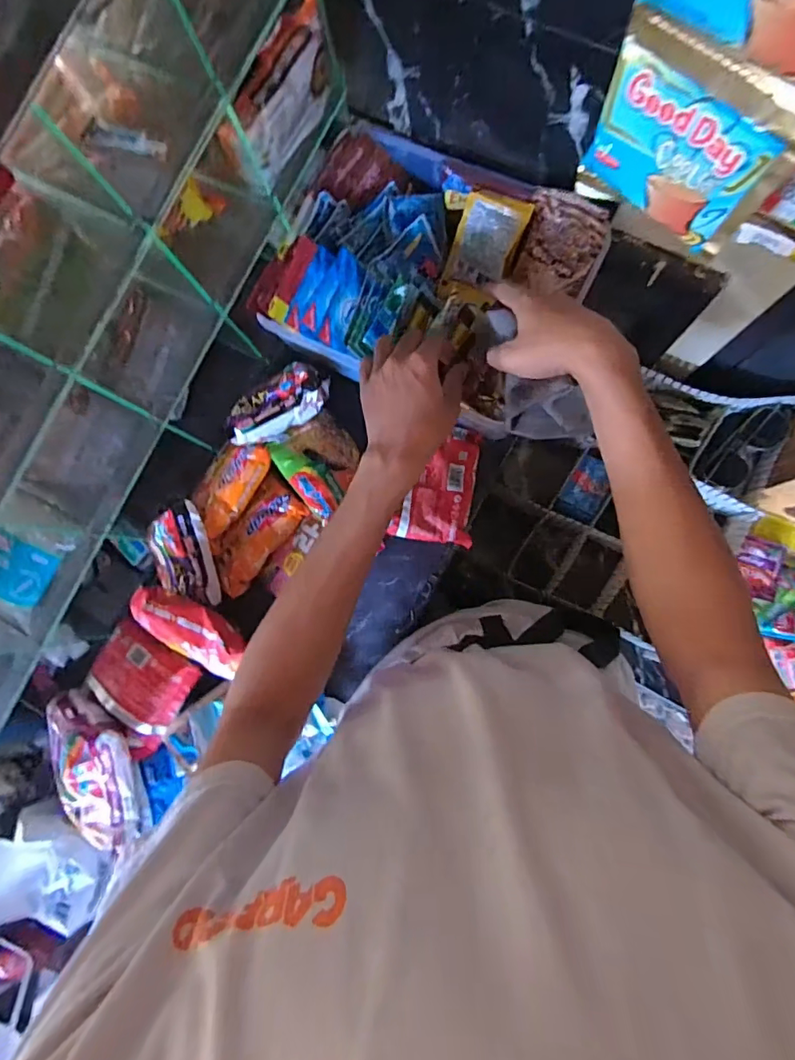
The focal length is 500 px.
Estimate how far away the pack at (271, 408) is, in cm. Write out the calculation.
Endpoints: (230, 440), (322, 377)
Real size ≈ 12.3 cm
Apparent size = √((322 - 230)² + (440 - 377)²) = 112 px
Distance from the camera = focal length · real size / apparent size = 500 · 12.3 / 112 = 54.9 cm
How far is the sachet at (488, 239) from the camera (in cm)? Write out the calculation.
Endpoints: (502, 195), (474, 286)
Real size ≈ 10.8 cm
Apparent size = √((502 - 474)² + (286 - 195)²) = 95 px
Distance from the camera = focal length · real size / apparent size = 500 · 10.8 / 95 = 56.8 cm
